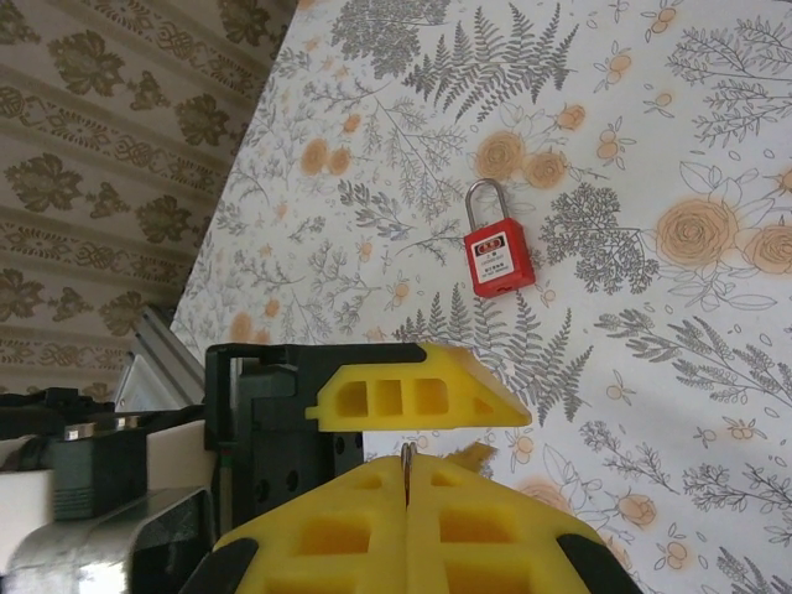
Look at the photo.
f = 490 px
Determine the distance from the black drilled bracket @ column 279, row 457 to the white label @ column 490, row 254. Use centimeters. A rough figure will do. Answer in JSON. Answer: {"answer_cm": 22}
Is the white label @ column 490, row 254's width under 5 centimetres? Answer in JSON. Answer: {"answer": true}
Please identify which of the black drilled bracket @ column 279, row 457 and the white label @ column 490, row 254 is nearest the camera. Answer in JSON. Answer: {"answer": "black drilled bracket"}
